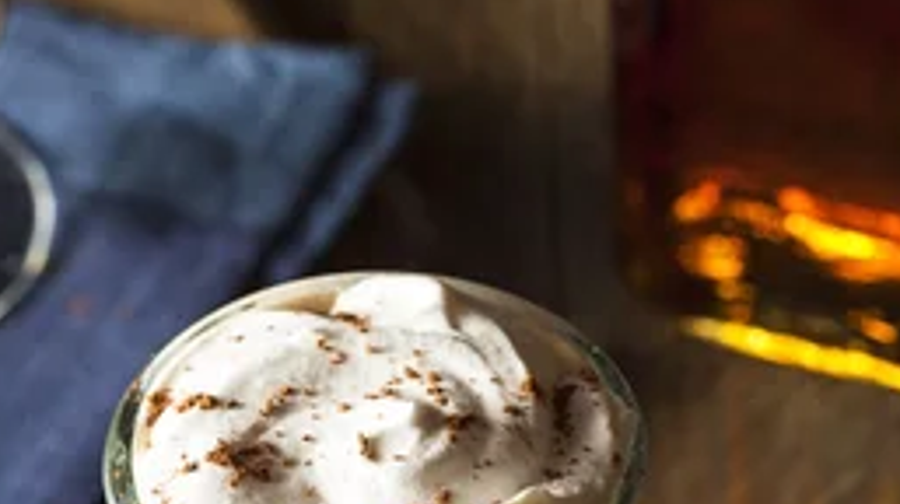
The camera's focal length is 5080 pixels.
Prompt: Now determine: the whipped cream swirl @ 376,449 or point 148,215, which is farther from the camera?
Response: Point 148,215.

Prompt: Identify the one closer to the camera: point 68,446 or point 250,435.
Response: Point 250,435.

Prompt: Find the distance between point 26,481 and the camera. (Unit: cm)
Response: 95.6 cm.

